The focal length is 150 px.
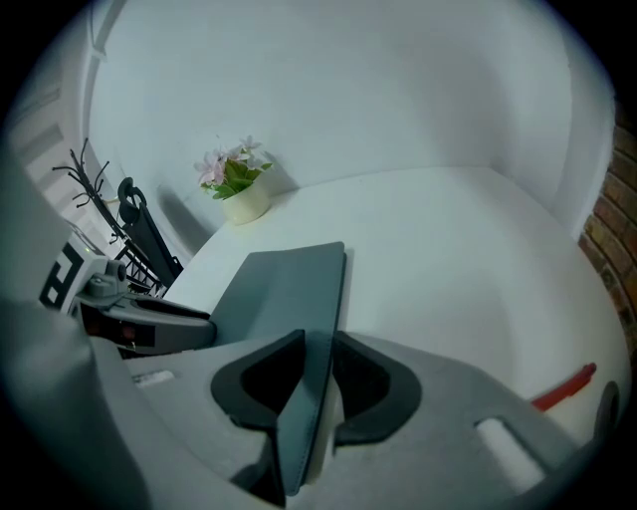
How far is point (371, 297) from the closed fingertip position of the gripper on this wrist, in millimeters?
63

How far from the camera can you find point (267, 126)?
32.3 centimetres

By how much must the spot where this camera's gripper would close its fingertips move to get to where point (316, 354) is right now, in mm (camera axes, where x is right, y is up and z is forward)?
(5, -27, 4)

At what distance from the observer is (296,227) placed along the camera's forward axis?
10.57 inches

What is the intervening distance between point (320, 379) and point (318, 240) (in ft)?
0.552

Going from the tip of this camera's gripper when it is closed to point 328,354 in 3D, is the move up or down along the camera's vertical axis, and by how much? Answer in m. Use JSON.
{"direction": "down", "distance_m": 0.027}

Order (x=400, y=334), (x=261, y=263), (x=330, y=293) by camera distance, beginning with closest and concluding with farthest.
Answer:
1. (x=400, y=334)
2. (x=330, y=293)
3. (x=261, y=263)

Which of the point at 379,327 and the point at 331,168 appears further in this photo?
the point at 331,168

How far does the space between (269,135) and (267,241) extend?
319 mm

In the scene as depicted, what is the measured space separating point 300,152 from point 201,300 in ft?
1.363

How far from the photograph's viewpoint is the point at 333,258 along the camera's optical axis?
0.509 ft

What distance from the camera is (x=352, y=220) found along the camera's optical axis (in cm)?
22.8

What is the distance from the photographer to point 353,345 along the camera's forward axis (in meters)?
0.083

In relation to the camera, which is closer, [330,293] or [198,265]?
[330,293]

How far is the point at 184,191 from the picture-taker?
21.62 inches

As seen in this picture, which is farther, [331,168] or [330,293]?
[331,168]

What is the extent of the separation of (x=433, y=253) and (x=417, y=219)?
0.066 meters

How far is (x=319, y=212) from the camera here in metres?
0.281

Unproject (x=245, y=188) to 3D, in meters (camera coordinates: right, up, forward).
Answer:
(-0.182, 0.166, 0.334)

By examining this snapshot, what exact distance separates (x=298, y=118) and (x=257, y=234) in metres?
0.312

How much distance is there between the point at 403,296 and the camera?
0.122 meters

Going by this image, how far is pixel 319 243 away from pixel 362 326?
12.8cm

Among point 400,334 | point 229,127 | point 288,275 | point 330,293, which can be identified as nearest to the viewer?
point 400,334

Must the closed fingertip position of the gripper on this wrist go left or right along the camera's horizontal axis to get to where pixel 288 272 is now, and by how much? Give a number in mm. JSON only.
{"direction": "left", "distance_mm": 26}

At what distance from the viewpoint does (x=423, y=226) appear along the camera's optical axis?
17.1 cm

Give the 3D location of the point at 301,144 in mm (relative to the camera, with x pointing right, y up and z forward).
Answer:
(-47, 297, 349)

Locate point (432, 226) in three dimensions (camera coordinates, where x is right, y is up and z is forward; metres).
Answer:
(0.147, 0.038, 0.167)
